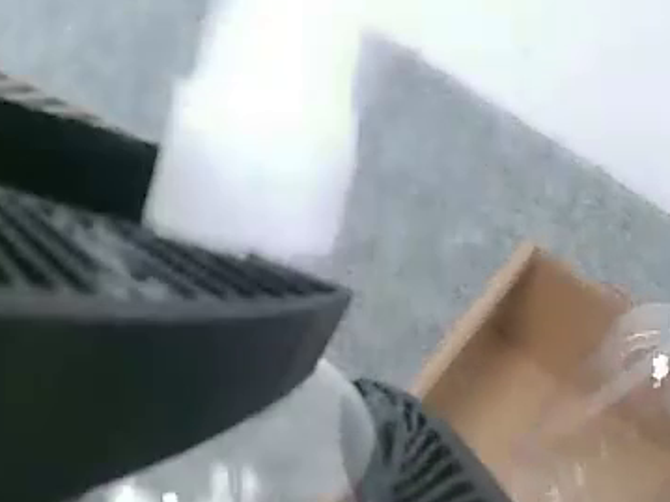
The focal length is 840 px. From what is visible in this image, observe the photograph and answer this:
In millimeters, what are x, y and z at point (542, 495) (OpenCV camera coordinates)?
(76, 90, 321)

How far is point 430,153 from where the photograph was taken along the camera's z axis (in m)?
0.44

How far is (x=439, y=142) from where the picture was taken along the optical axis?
1.487 feet

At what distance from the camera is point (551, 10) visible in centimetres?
45.2

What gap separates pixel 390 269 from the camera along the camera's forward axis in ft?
1.24

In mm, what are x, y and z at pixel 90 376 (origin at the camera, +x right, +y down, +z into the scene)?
(-19, 10, 65)

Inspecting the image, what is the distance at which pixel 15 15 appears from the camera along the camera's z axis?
415 mm

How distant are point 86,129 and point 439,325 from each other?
279mm

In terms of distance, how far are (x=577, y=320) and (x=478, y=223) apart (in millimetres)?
91

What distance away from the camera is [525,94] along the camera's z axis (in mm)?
485

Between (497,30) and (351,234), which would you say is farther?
(497,30)

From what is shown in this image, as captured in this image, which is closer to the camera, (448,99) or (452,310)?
(452,310)

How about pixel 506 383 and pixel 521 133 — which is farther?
pixel 521 133

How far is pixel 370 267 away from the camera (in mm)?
375

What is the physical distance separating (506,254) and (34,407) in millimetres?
363

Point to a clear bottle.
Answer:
[252, 476]

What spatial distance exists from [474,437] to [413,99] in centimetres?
21.1

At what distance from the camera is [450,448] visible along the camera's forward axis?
0.350ft
